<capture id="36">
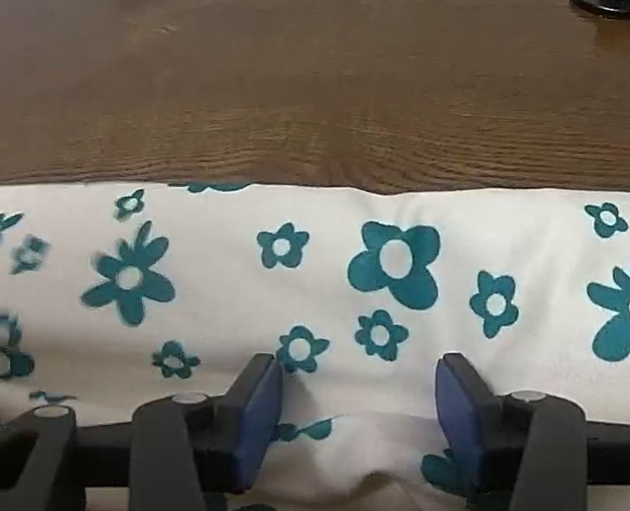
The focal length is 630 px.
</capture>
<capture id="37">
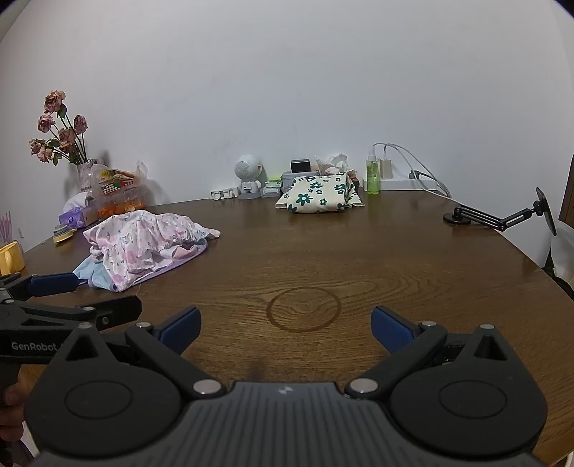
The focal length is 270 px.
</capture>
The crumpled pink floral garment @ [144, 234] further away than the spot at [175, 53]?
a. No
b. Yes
a

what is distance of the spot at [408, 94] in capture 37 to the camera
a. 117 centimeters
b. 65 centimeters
b

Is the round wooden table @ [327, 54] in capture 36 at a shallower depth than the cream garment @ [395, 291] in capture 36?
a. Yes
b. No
b

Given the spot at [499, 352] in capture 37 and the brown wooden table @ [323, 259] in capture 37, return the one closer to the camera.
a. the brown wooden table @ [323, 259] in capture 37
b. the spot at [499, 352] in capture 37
b

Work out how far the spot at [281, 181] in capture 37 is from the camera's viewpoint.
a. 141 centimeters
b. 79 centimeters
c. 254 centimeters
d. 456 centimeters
b

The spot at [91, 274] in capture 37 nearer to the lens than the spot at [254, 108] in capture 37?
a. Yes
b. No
a

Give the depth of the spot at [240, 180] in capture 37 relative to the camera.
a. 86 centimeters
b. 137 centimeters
a

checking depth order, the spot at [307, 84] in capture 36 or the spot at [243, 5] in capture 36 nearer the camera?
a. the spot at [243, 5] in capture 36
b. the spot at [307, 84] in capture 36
b

